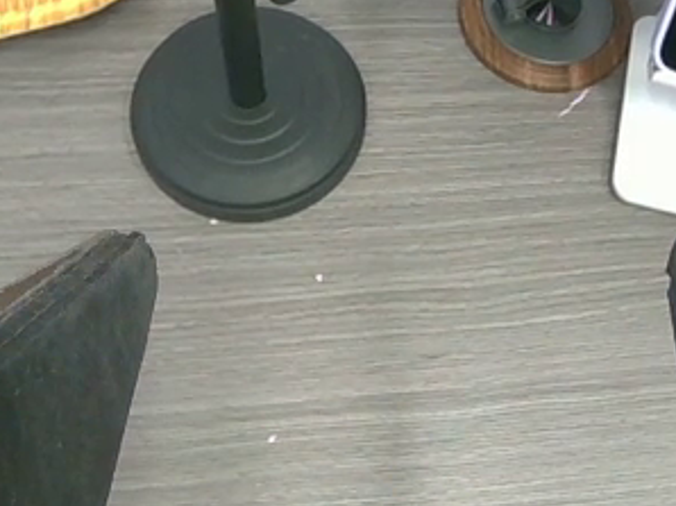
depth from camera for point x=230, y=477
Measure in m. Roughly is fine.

I'd say 0.39 m.

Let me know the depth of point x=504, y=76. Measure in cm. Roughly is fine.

The camera is 44 cm from point x=504, y=76.

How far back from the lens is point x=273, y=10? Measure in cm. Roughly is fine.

Maybe 44 cm.

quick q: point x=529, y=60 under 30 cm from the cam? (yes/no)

No

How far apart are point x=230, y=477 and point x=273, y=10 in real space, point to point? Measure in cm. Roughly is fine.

That's roughly 22 cm.

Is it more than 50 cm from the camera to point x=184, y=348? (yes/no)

No

